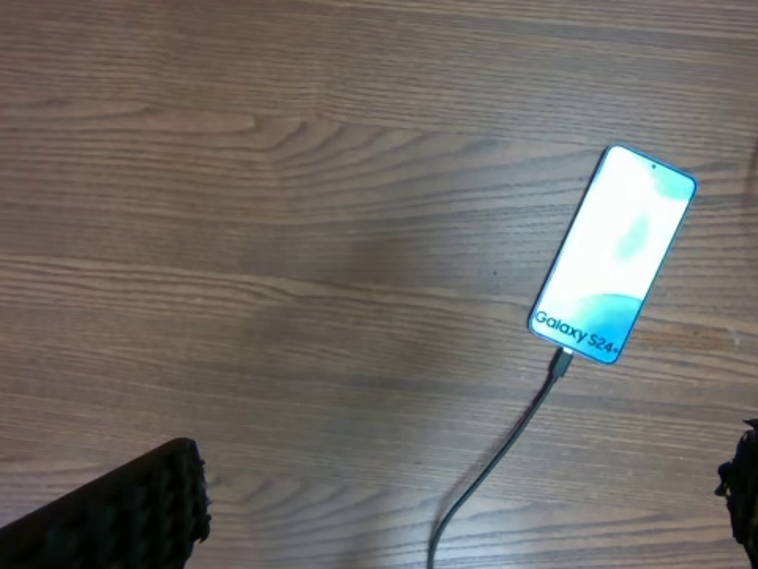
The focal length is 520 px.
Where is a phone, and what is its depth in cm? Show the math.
Location: (635, 204)
Endpoints: (569, 348), (655, 160)
Span in the image = sqrt((655 - 569)^2 + (348 - 160)^2) = 207 px
Physical span: about 15.7 cm
Distance = focal length * physical span / span in the image = 520 * 15.7 / 207 = 39.4 cm
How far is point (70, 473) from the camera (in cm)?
40.9
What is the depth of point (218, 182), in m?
0.396
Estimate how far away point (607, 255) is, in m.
0.392
